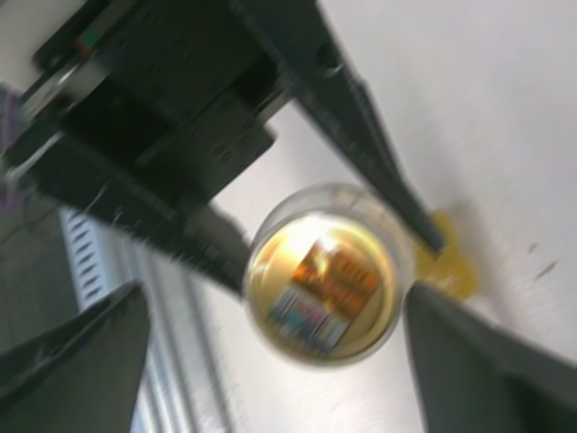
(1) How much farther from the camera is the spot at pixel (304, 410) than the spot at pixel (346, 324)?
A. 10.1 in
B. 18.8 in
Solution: A. 10.1 in
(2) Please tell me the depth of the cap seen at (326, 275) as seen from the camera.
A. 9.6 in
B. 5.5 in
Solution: B. 5.5 in
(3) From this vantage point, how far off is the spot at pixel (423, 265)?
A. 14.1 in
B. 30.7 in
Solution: A. 14.1 in
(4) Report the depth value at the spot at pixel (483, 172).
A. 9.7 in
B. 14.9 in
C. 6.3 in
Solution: B. 14.9 in
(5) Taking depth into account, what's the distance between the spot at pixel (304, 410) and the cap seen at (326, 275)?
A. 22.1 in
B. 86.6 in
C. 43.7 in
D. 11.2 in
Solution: D. 11.2 in
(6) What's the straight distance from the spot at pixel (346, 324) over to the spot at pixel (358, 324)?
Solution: 0.1 in.
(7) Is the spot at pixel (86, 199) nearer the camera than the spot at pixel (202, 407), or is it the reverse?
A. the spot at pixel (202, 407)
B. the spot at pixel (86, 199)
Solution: B. the spot at pixel (86, 199)
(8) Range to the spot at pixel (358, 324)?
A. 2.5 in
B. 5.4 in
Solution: B. 5.4 in
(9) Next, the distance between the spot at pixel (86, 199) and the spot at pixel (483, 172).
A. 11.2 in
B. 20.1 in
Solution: A. 11.2 in
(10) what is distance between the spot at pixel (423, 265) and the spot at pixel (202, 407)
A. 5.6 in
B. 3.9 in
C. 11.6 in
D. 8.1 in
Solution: D. 8.1 in
